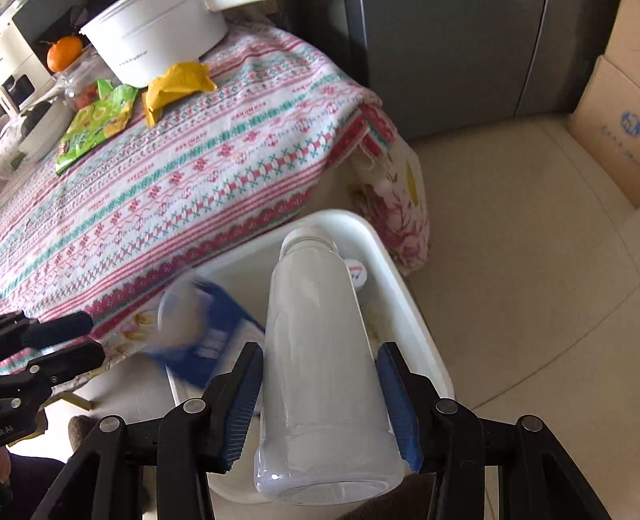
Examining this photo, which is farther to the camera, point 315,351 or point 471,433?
point 315,351

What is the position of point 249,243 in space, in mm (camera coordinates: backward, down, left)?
(-248, -18, 65)

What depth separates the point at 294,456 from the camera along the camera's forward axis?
0.252 ft

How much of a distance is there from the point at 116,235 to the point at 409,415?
286 millimetres

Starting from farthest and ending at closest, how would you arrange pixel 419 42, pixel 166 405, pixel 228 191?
pixel 166 405 → pixel 419 42 → pixel 228 191

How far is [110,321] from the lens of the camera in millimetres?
220

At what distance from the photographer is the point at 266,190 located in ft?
0.72

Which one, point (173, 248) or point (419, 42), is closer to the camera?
point (173, 248)

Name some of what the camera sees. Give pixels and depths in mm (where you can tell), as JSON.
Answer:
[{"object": "bin", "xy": [239, 259], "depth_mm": 252}, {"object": "cloudy white plastic bottle", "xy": [320, 339], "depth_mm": 117}, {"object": "blurred blue-and-white package", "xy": [195, 333]}]

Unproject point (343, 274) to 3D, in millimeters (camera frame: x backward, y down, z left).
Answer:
(-148, 6, -13)

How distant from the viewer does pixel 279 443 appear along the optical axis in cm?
8.4

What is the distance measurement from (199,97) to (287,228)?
8.28 inches

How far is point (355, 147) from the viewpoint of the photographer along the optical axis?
0.22m

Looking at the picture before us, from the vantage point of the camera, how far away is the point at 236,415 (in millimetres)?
83

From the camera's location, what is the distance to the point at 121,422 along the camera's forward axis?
61 mm

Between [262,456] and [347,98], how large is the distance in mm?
249

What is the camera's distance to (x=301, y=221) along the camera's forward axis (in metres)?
0.25

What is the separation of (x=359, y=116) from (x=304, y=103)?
5.4cm
